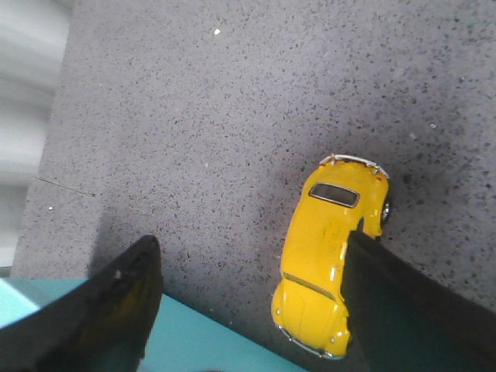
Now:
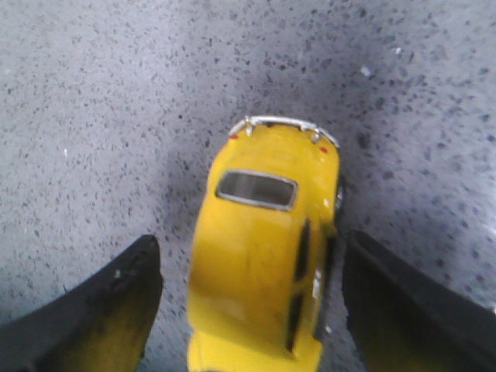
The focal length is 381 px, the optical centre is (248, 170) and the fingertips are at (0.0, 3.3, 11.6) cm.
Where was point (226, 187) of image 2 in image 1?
[315, 191]
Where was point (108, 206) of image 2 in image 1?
[229, 203]
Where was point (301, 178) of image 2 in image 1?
[362, 192]
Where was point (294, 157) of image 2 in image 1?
[360, 180]
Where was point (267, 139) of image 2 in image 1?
[344, 168]
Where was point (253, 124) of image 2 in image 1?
[335, 159]
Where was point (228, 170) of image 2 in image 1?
[317, 182]
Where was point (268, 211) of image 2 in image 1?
[340, 206]
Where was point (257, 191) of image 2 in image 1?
[334, 195]
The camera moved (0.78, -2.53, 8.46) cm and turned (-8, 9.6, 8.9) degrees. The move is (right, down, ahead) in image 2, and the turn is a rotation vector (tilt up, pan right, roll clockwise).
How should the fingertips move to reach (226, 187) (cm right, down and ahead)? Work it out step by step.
In image 1: (315, 191)
Lens distortion: small
With the camera's turn undone = (315, 191) rotated by (8, -9.6, -8.9) degrees = (249, 132)
Disparity in y = 132 - 187 = -55 px
Pixels from centre = 132 - 170 = -38 px
Depth = (focal length × move down - pixels from centre × move ahead) / disparity = (381 × (-2.53) - (-38) × 8.46) / (-55) = (-963.93 - (-321.48)) / (-55) = -642.45 / (-55) = 11.7 cm
Right of the camera = (x - centre x) × depth / focal length = (226 - 248) × 11.7 / 381 = -0.7 cm
Down from the camera = (y - centre y) × depth / focal length = (187 - 170) × 11.7 / 381 = 0.5 cm
From the fingertips = (right, down, depth) - fingertips = (-0.7, 0.5, 11.7) - (0.0, 3.3, 11.6) = (-0.7, -2.8, 0.1) cm
Between the fingers? no
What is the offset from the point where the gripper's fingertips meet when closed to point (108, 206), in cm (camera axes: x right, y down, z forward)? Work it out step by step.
In image 1: (229, 203)
Lens distortion: small
With the camera's turn undone = (229, 203) rotated by (8, -9.6, -8.9) degrees = (165, 158)
Disparity in x = 165 - 108 = 57 px
Pixels from centre = 165 - 248 = -83 px
Depth = (focal length × move right - pixels from centre × move ahead) / disparity = (381 × 0.78 - (-83) × 8.46) / 57 = (297.18 - (-702.18)) / 57 = 999.36 / 57 = 17.5 cm
Right of the camera = (x - centre x) × depth / focal length = (108 - 248) × 17.5 / 381 = -6.4 cm
Down from the camera = (y - centre y) × depth / focal length = (206 - 170) × 17.5 / 381 = 1.7 cm
From the fingertips = (right, down, depth) - fingertips = (-6.4, 1.7, 17.5) - (0.0, 3.3, 11.6) = (-6.4, -1.6, 5.9) cm
Between the fingers? no
